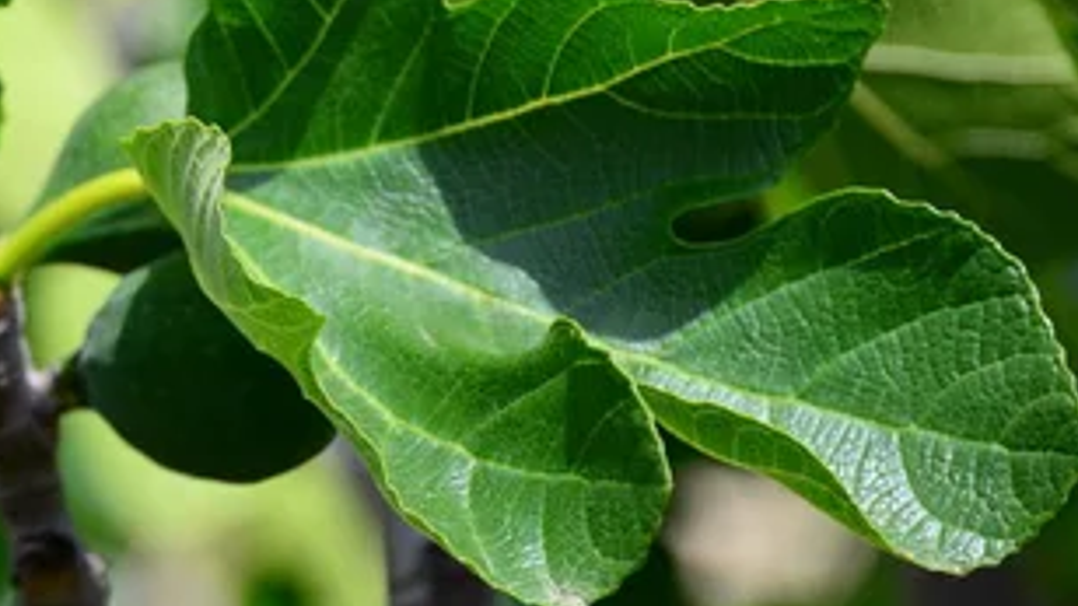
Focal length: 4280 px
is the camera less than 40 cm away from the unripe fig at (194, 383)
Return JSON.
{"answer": false}
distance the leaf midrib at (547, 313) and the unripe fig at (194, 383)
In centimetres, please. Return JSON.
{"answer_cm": 5.3}
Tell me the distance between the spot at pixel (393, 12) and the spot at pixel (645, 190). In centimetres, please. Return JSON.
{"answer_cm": 4.6}
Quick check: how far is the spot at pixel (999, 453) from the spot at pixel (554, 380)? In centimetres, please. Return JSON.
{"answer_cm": 6.1}
